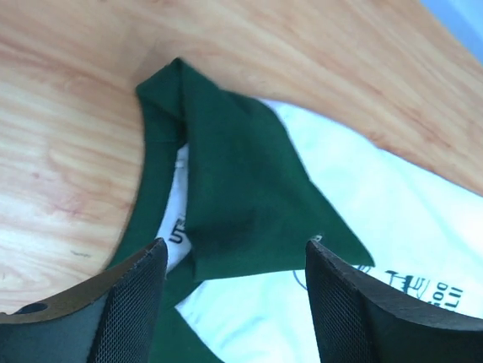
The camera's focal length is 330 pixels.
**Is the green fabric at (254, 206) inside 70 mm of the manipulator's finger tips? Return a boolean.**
false

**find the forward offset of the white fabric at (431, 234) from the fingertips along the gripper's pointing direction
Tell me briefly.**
Looks like 141 mm.

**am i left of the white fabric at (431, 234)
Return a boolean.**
true

